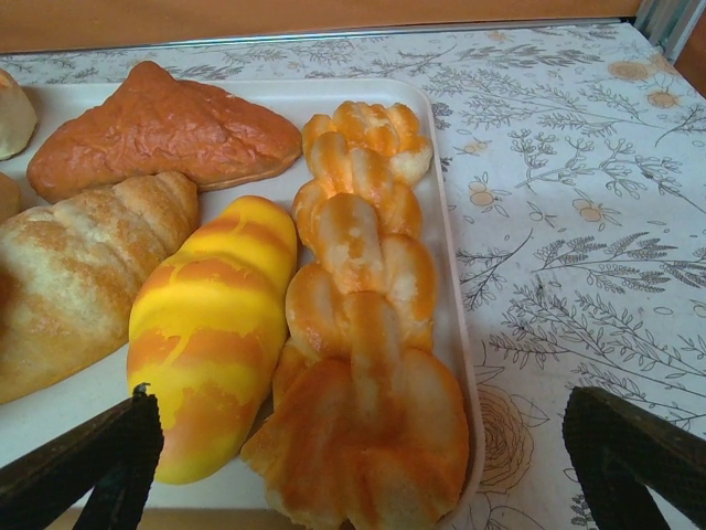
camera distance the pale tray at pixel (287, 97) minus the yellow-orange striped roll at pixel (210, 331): 5.9 inches.
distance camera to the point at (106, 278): 6.6 inches.
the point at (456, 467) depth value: 5.2 inches.
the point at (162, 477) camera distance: 5.3 inches.
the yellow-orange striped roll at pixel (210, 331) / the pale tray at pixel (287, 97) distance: 8.1 inches.
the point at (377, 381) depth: 5.7 inches.
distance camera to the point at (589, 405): 3.4 inches.
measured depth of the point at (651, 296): 7.7 inches.
